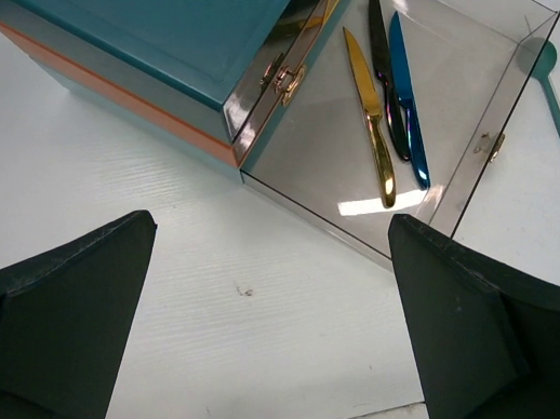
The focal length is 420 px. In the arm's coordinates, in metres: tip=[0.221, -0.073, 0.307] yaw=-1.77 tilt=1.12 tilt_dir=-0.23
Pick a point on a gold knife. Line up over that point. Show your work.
Gold knife: pixel (359, 66)
Going straight down, the gripper lands at: (265, 257)
Gap right in the image ~ 0.104 m
Gap up in the image ~ 0.214 m
Image right, in the arm's axes = (cos(yaw), sin(yaw)) = (cos(-1.77), sin(-1.77)) = (-0.198, -0.980)
Image up, in the arm's axes = (-sin(yaw), cos(yaw)) = (0.980, -0.198)
Move = gap right * image right + gap up * image up = 0.104 * (-0.198, -0.980) + 0.214 * (0.980, -0.198) = (0.189, -0.144) m
New position = tip + move = (0.221, -0.073) + (0.189, -0.144) = (0.410, -0.217) m
Length of the move = sqrt(0.189**2 + (-0.144)**2) = 0.238 m
Lined up already (within 0.02 m)? 0.238 >= 0.02, so no
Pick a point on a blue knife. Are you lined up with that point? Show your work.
Blue knife: pixel (397, 48)
Going straight down, the gripper lands at: (265, 257)
Gap right in the image ~ 0.150 m
Gap up in the image ~ 0.239 m
Image right, in the arm's axes = (cos(yaw), sin(yaw)) = (cos(-1.77), sin(-1.77)) = (-0.198, -0.980)
Image up, in the arm's axes = (-sin(yaw), cos(yaw)) = (0.980, -0.198)
Move = gap right * image right + gap up * image up = 0.150 * (-0.198, -0.980) + 0.239 * (0.980, -0.198) = (0.205, -0.194) m
New position = tip + move = (0.221, -0.073) + (0.205, -0.194) = (0.426, -0.267) m
Length of the move = sqrt(0.205**2 + (-0.194)**2) = 0.282 m
Lined up (within 0.02 m)? 0.282 >= 0.02, so no
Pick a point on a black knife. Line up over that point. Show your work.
Black knife: pixel (378, 36)
Going straight down, the gripper lands at: (265, 257)
Gap right in the image ~ 0.129 m
Gap up in the image ~ 0.255 m
Image right, in the arm's axes = (cos(yaw), sin(yaw)) = (cos(-1.77), sin(-1.77)) = (-0.198, -0.980)
Image up, in the arm's axes = (-sin(yaw), cos(yaw)) = (0.980, -0.198)
Move = gap right * image right + gap up * image up = 0.129 * (-0.198, -0.980) + 0.255 * (0.980, -0.198) = (0.224, -0.177) m
New position = tip + move = (0.221, -0.073) + (0.224, -0.177) = (0.445, -0.250) m
Length of the move = sqrt(0.224**2 + (-0.177)**2) = 0.285 m
Lined up already (within 0.02 m)? 0.285 >= 0.02, so no
